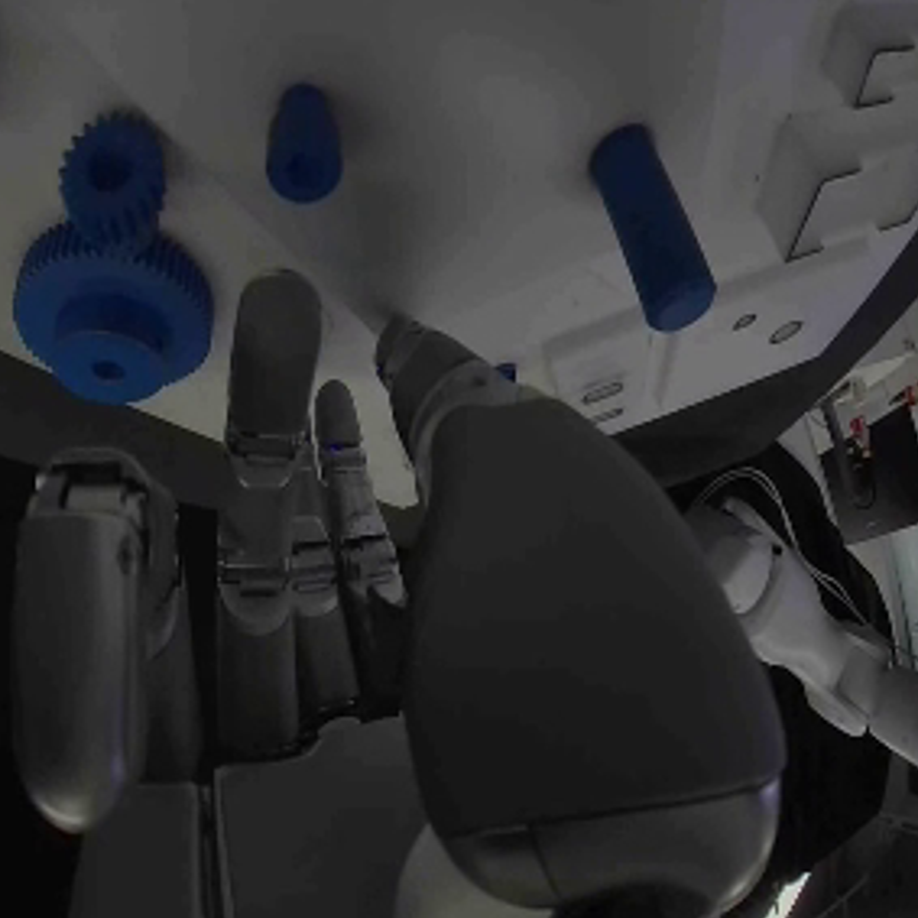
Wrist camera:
the smaller gear near 108,173 range from camera: 7.2cm
physically larger of the longer blue pin, the short blue peg: the longer blue pin
the smaller gear near 108,173 to the longer blue pin dist: 11.9cm
the short blue peg distance from the larger blue gear near 108,306: 7.3cm
